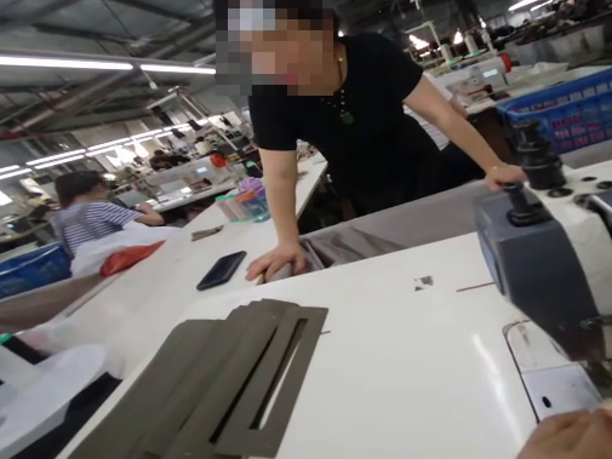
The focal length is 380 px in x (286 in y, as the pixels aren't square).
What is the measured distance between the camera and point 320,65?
699mm

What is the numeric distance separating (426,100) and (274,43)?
1.121ft

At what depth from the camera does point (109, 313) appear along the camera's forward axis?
1.034 metres

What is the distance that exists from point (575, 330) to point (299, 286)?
1.589 ft

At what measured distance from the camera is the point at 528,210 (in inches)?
6.35

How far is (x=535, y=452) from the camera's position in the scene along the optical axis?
210 mm

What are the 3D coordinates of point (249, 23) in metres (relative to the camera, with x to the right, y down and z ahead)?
(-0.096, -0.480, 0.642)

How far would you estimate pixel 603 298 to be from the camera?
159mm

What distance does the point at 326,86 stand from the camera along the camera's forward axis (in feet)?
2.370

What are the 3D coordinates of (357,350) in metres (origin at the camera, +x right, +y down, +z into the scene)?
(0.071, 0.203, 0.504)

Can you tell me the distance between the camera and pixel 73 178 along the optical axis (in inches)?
86.27

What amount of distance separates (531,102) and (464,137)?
96.5cm

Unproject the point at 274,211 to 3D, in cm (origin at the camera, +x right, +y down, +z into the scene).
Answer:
(-6.6, -6.0, 90.6)

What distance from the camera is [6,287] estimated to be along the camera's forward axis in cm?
275.6

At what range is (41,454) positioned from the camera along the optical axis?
1.888ft
